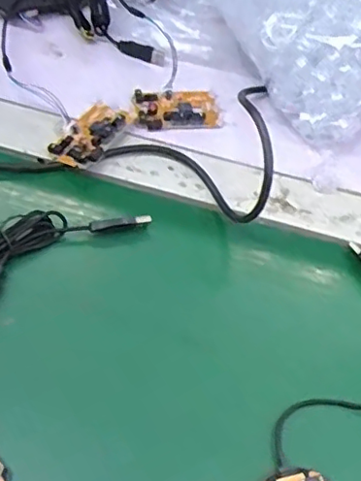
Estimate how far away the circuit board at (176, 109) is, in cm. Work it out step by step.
Edges: (133, 109), (220, 112)
True size ≈ 7.9 cm
Apparent size = sqrt((220 - 133)^2 + (112 - 109)^2) = 87 px
Focal length ≈ 600 px
Distance from the camera = focal length * true size / apparent size = 600 * 7.9 / 87 = 54.5 cm
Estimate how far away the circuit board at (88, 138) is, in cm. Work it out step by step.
Edges: (63, 164), (119, 110)
True size ≈ 6.8 cm
Apparent size = sqrt((119 - 63)^2 + (164 - 110)^2) = 78 px
Distance from the camera = focal length * true size / apparent size = 600 * 6.8 / 78 = 52.3 cm
